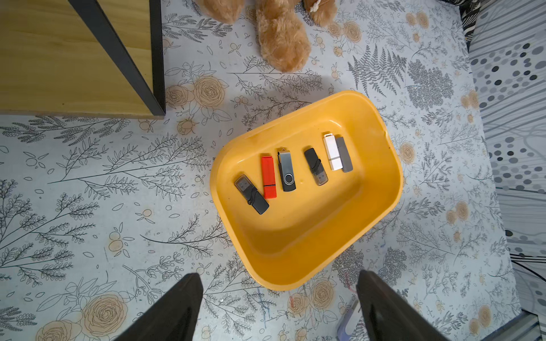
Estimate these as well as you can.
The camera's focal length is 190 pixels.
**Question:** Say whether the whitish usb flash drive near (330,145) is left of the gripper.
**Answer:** No

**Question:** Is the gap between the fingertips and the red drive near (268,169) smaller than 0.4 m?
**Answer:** Yes

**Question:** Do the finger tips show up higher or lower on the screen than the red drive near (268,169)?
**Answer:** Lower

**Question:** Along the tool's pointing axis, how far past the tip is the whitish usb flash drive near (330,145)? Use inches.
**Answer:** 9 in

